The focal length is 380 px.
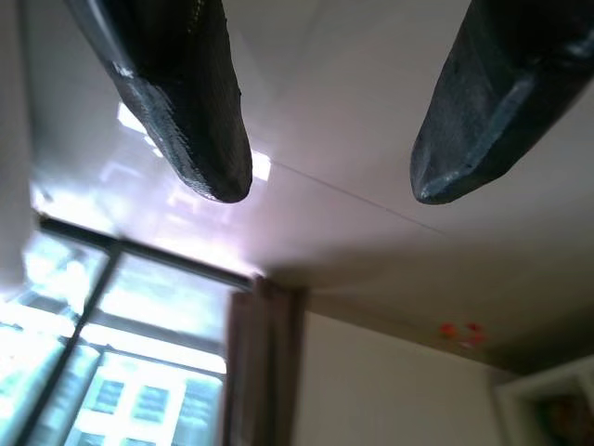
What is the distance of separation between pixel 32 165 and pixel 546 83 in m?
1.15

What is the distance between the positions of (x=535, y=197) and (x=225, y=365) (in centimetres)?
84.9

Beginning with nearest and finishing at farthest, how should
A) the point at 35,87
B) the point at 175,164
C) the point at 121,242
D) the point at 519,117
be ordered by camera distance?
the point at 519,117, the point at 175,164, the point at 35,87, the point at 121,242

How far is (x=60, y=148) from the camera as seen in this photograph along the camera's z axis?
936 mm

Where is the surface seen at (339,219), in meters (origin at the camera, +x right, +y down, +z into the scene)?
(0.109, 0.003, 0.981)

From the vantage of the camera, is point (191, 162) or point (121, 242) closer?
point (191, 162)

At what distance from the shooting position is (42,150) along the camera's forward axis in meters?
0.95

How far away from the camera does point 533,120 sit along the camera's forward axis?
61mm

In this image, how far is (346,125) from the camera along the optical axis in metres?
0.80

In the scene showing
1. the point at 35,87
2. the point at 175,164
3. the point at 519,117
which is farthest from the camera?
the point at 35,87

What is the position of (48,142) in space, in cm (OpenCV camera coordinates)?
(-61.6, -18.8, 92.9)

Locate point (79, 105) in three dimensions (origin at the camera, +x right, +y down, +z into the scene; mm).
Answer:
(-497, -258, 854)

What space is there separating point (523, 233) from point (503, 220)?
76 mm

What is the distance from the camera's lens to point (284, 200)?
3.150 ft

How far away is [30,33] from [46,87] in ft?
0.35

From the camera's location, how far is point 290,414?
2.986ft

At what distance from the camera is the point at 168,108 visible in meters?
0.06

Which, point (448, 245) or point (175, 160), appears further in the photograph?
point (448, 245)

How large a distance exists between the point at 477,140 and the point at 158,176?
3.189 feet

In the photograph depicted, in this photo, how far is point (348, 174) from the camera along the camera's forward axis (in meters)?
0.87

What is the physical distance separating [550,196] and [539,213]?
50 millimetres

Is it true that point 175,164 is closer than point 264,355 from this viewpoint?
Yes

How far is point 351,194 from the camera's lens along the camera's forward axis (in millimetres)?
915
